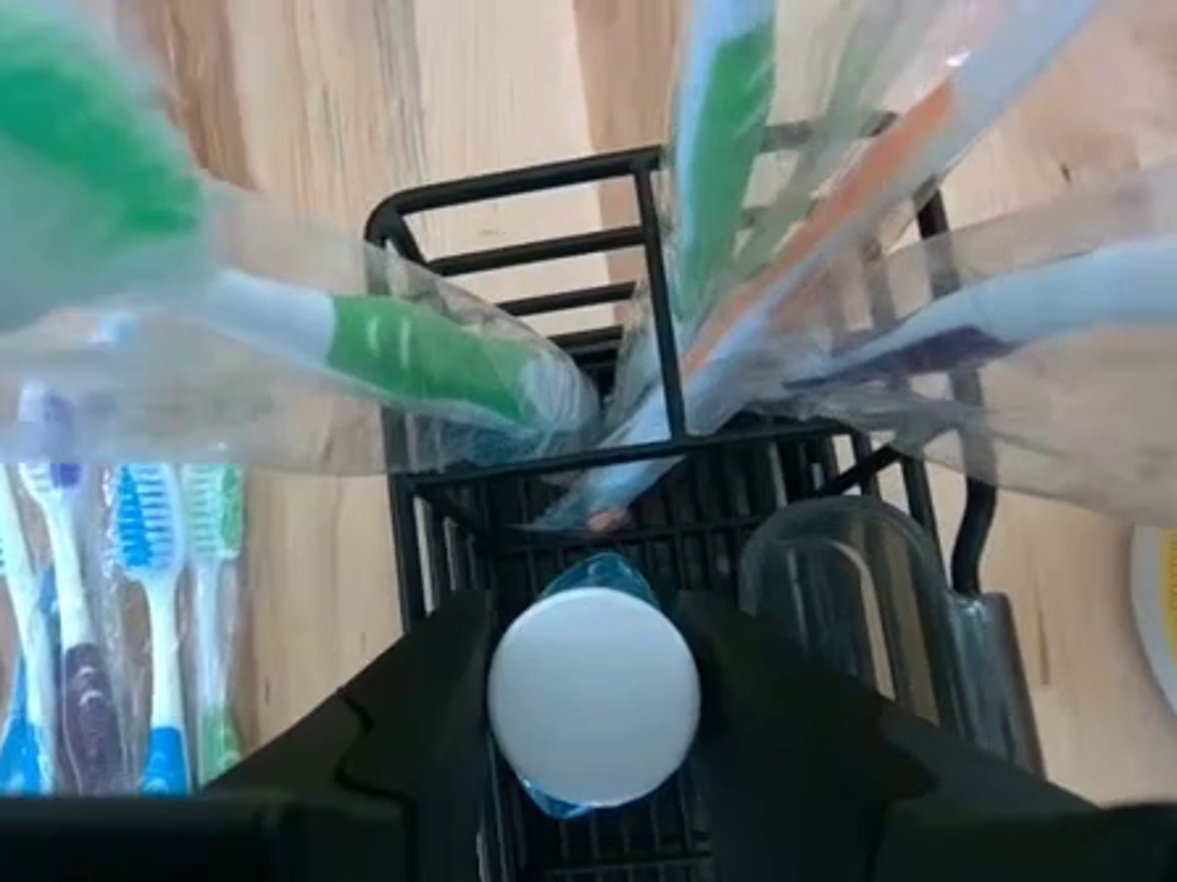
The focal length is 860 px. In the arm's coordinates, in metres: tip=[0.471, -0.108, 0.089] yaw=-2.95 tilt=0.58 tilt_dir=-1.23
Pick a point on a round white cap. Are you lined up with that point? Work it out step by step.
Round white cap: at (593, 693)
Spot straight below the gripper: (586, 621)
Gap right in the picture ≈ 0.000 m
Gap up in the picture ≈ -0.008 m
Picture right, in the arm's axes = (cos(yaw), sin(yaw)) = (cos(-2.95), sin(-2.95)) = (-0.982, -0.190)
Picture up, in the arm's axes = (-sin(yaw), cos(yaw)) = (0.190, -0.982)
Move = gap right · picture right + gap up · picture up = 0.000 · (-0.982, -0.190) + (-0.008) · (0.190, -0.982) = (-0.002, 0.008) m
New position = tip + move = (0.471, -0.108) + (-0.002, 0.008) = (0.469, -0.100) m
Distance to move = √((-0.002)² + 0.008²) = 0.008 m
Lined up (within 0.02 m)? 0.008 < 0.02, so yes
